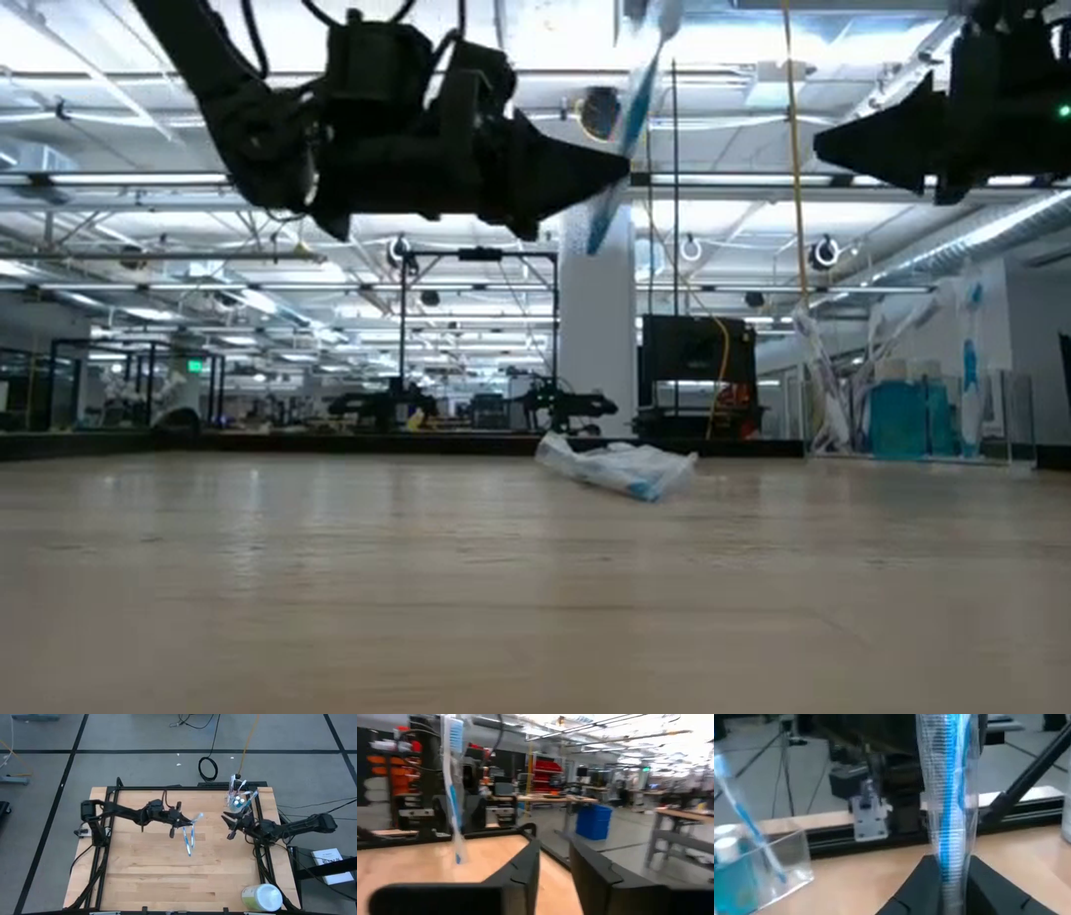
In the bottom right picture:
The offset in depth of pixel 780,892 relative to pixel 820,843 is -0.09 m.
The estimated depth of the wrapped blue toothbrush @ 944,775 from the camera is 0.10 m.
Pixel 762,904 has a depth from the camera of 0.42 m.
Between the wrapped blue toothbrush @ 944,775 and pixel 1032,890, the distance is 0.36 m.
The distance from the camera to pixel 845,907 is 0.40 m.
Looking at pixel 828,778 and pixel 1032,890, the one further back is pixel 828,778.
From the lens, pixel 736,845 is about 0.38 m away.
